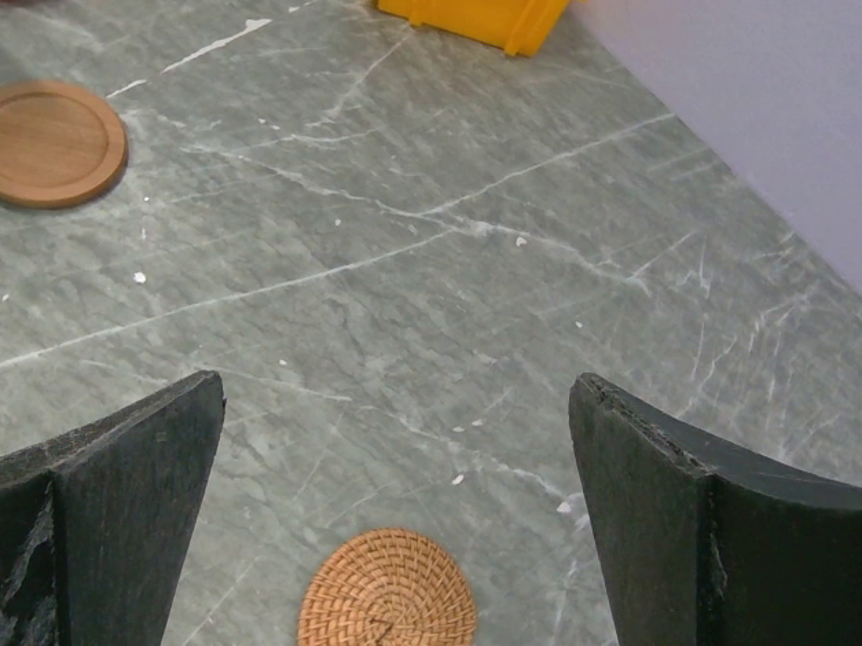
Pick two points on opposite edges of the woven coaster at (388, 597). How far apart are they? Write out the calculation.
Actual size ≈ 9.0 cm
Edge pixels: (310, 586), (468, 586)
Size in the image = 468 - 310 = 158 px
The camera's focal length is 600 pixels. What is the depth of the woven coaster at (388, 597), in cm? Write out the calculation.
Depth = focal length · actual size / size in the image = 600 · 9.0 / 158 = 34.2 cm
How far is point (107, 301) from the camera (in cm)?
34.1
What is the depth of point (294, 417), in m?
0.35
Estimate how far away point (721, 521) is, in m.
0.07
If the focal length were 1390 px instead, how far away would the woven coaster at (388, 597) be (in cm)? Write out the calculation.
Depth = focal length · actual size / size in the image = 1390 · 9.0 / 158 = 79.2 cm
